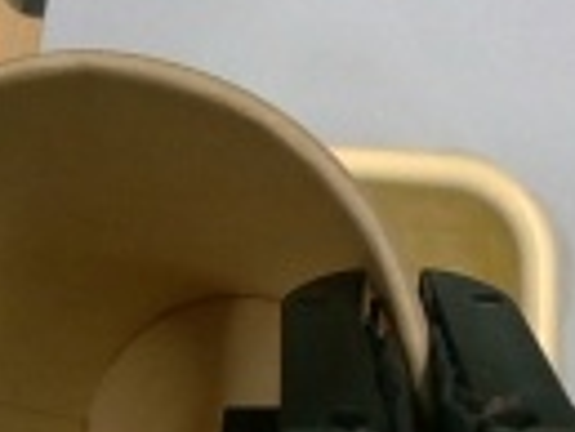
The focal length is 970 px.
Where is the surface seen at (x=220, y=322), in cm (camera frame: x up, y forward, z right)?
(-2.1, 18.9, -1.3)

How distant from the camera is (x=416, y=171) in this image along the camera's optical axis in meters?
0.23

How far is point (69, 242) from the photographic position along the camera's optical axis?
0.531ft

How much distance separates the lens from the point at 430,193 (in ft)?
0.78

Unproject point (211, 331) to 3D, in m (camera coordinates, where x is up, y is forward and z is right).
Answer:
(-0.023, 0.189, -0.015)

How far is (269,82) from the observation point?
1.360 ft

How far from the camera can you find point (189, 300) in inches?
7.42

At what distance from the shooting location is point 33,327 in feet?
0.56

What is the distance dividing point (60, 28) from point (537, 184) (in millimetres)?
220

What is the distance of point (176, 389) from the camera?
0.19m

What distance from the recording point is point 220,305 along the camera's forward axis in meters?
0.19

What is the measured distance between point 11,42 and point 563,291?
28.2 cm

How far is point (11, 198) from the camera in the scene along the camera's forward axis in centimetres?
14.1

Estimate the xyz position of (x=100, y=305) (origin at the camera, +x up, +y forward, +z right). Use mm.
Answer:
(-17, 177, -34)
